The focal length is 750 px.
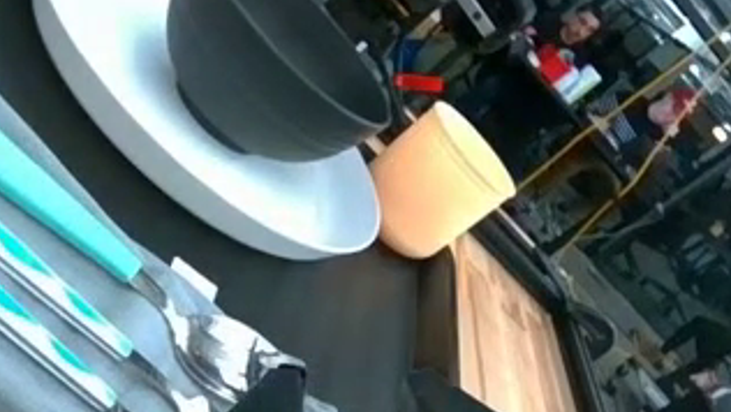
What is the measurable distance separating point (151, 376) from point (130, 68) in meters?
0.21

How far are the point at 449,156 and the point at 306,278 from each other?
14.6 centimetres

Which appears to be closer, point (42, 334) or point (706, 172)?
point (42, 334)

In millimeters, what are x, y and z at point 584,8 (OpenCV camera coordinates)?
(918, -830, 3396)

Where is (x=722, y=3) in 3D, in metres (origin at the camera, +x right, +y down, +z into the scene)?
(1.433, -0.805, 3.268)

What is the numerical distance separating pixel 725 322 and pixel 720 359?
0.615 ft

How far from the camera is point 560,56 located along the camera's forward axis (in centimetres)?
345.8

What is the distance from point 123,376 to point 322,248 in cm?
17.1

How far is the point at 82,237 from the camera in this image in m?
0.28

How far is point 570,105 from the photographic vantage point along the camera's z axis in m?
3.49

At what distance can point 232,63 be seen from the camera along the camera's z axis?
0.39 metres

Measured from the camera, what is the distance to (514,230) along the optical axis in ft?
2.67

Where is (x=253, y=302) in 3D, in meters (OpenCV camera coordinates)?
(-0.056, 0.048, 0.369)

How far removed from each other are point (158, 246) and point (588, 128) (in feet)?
11.00

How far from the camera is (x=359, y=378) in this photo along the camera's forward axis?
40.2 cm

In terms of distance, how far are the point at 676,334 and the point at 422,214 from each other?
11.395 feet

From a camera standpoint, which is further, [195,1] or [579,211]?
[579,211]

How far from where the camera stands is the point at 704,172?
345.5 cm

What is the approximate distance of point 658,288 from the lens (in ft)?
11.92

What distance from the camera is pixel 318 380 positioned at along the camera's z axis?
14.45 inches

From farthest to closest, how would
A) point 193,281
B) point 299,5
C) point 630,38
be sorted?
point 630,38, point 299,5, point 193,281

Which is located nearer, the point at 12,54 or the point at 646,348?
the point at 12,54

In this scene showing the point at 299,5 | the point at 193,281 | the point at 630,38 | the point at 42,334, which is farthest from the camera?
the point at 630,38
